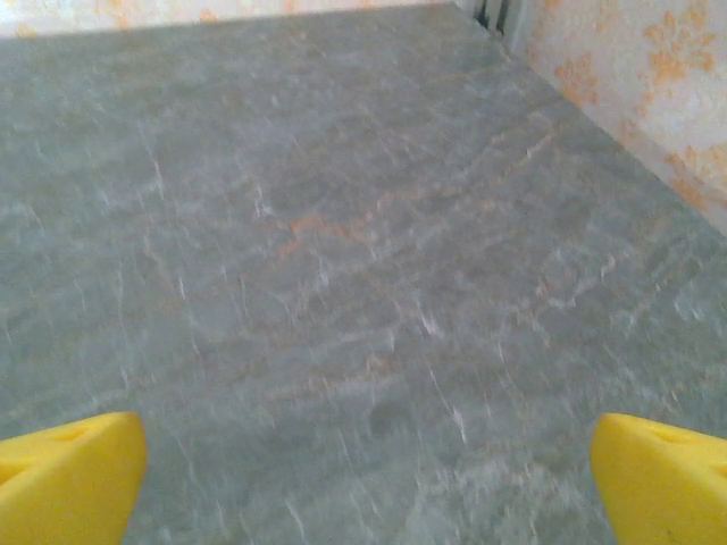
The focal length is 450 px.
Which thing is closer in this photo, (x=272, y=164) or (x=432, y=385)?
(x=432, y=385)

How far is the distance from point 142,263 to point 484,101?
9.38 inches

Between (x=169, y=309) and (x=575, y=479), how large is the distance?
165 millimetres

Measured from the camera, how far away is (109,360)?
167 mm

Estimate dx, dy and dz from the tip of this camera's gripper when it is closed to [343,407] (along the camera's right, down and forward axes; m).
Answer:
(-0.009, 0.014, 0.066)

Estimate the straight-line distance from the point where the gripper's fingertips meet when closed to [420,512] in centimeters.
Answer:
6.3

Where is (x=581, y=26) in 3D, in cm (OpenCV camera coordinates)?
(18.0, -20.5, 37.3)

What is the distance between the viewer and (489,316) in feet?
0.616

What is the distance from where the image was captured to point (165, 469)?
143 millimetres

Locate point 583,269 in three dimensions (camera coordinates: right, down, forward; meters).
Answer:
(0.101, 0.000, 0.207)

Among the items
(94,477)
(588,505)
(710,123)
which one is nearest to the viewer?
(94,477)

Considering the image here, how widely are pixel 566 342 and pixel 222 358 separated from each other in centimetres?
13.8

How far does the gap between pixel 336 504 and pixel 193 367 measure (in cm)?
7.3

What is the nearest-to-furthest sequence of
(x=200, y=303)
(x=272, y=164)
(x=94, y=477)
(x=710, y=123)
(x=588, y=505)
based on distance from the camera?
(x=94, y=477) < (x=588, y=505) < (x=200, y=303) < (x=272, y=164) < (x=710, y=123)

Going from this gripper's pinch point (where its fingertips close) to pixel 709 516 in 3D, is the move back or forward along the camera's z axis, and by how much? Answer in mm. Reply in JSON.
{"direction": "back", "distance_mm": 29}

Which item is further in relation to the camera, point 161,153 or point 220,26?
point 220,26

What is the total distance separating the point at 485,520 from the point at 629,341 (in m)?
0.097

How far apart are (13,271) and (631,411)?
26.0cm

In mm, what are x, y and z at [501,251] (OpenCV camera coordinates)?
(64, -8, 213)

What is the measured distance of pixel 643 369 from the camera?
174 millimetres

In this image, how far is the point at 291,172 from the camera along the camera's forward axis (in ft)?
0.806

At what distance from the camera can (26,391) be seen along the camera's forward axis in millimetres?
158

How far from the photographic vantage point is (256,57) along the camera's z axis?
0.334 meters

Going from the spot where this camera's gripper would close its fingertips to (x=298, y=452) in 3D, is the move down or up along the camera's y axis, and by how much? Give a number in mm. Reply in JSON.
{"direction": "down", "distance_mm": 26}

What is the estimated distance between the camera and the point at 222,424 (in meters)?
0.154

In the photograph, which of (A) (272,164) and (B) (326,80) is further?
(B) (326,80)

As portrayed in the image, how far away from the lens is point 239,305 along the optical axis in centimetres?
18.6
